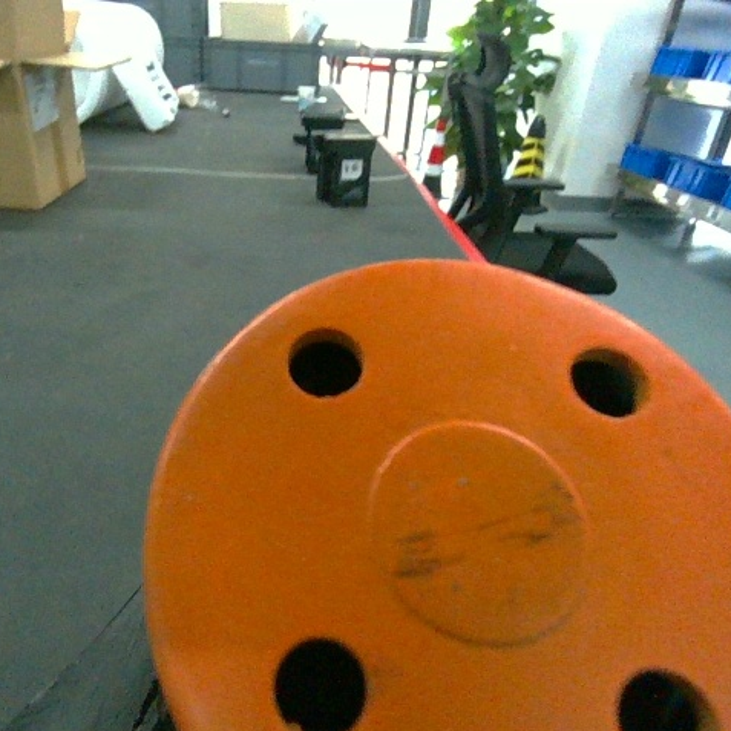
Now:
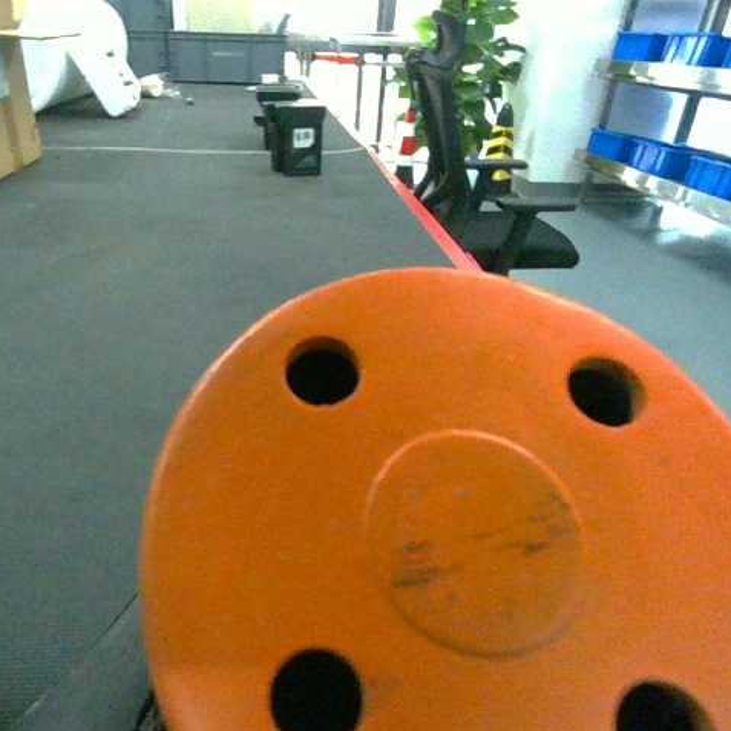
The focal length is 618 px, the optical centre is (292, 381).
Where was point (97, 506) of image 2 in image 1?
hidden
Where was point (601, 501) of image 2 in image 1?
moved
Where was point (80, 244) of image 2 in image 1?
[133, 284]
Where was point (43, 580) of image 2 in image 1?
hidden
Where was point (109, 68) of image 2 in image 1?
[149, 82]
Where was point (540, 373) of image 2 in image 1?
moved
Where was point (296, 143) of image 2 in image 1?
[344, 174]
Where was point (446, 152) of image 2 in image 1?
[486, 177]
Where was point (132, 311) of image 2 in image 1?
[193, 367]
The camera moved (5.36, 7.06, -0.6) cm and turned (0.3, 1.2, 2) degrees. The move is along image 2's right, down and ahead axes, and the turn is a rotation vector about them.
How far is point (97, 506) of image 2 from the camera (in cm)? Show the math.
Match in image 1: hidden, so can't triangulate
Estimated depth ~ 41.7 cm
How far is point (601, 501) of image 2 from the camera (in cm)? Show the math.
Match in image 1: it moved, so can't triangulate
Estimated depth ~ 6.7 cm
